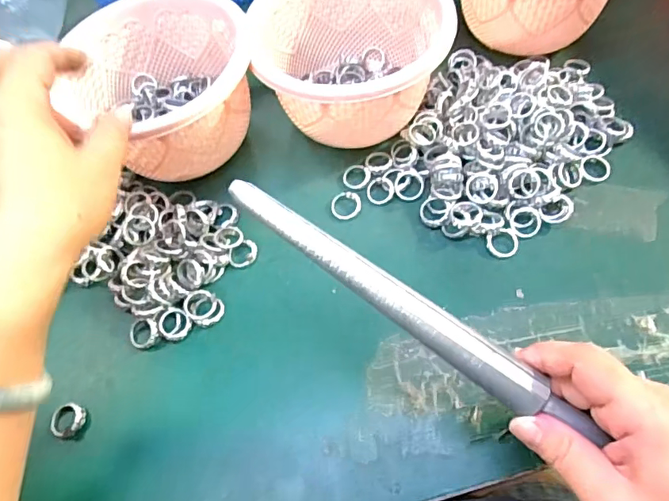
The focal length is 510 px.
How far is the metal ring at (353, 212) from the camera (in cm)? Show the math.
Edges: (330, 205), (362, 205)
True span ≈ 2.4 cm
Apparent span = 362 - 330 = 32 px
Distance from the camera = focal length * true span / apparent span = 510 * 2.4 / 32 = 38.2 cm
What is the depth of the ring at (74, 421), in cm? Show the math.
Edges: (50, 421), (87, 421)
True span ≈ 2.3 cm
Apparent span = 87 - 50 = 37 px
Distance from the camera = focal length * true span / apparent span = 510 * 2.3 / 37 = 31.7 cm
